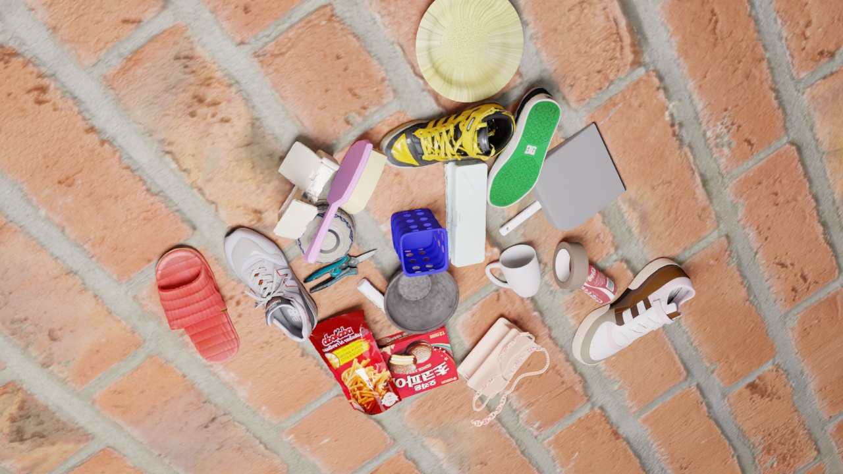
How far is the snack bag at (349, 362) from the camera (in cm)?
118.1
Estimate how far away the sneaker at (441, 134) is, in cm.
103.1
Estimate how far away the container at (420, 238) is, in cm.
109.3
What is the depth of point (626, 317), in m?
1.21
